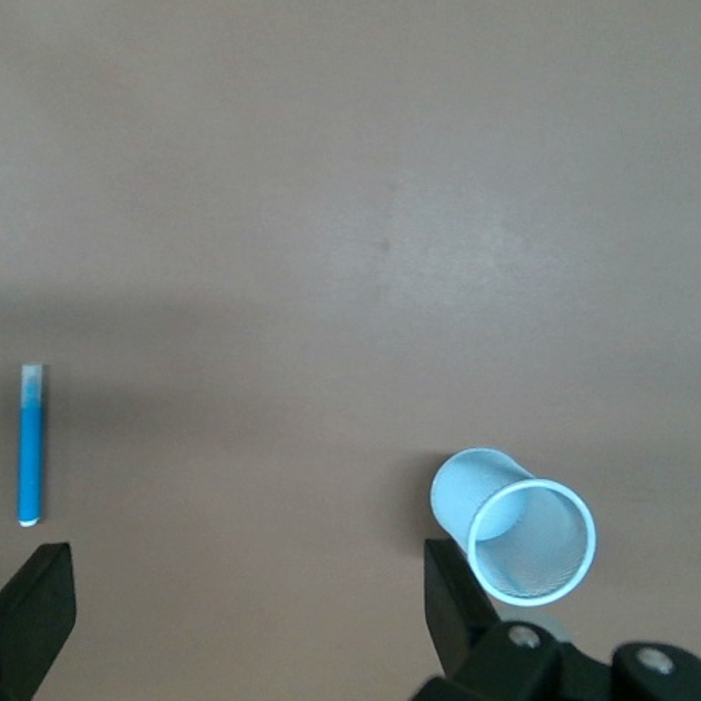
Which half of the picture (left or right) would you mask so that the light blue cup stays visible? Answer in JSON.
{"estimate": "left"}
Moving the light blue cup away from the photo's centre by pushing: which side is the pusher on, left or right? Answer in JSON.
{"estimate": "left"}
